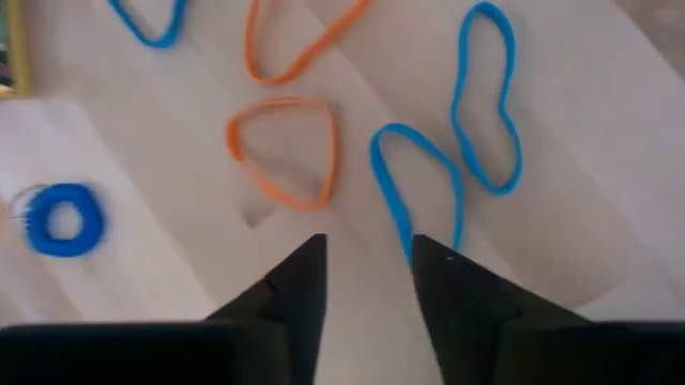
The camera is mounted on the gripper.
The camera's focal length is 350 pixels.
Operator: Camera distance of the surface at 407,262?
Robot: 16.7 centimetres
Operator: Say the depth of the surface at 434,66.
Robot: 15.5 centimetres
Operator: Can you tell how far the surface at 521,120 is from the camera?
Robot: 14.8 centimetres
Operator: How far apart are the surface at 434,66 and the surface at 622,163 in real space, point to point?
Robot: 8.7 centimetres
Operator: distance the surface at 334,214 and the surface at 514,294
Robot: 11.3 centimetres
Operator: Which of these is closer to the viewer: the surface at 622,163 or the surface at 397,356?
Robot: The surface at 622,163
